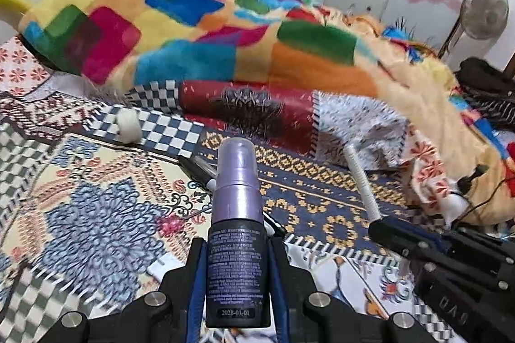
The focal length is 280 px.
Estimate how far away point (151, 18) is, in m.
0.48
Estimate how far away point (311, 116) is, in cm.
38.8
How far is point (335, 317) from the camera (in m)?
0.07
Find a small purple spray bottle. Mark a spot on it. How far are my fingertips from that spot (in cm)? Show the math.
Where the fingertips would meet: pixel (237, 249), depth: about 13.1 cm
Small purple spray bottle: pixel (236, 296), depth: about 9.3 cm
Forward = object depth - fingertip depth = 9.3 - 13.1 = -3.8 cm
Right of the fingertips: about 0.0 cm
Down from the fingertips: about 0.8 cm
Straight-line distance = sqrt(forward^2 + right^2 + down^2) = sqrt((-3.8)^2 + 0.0^2 + 0.8^2) = 3.9 cm
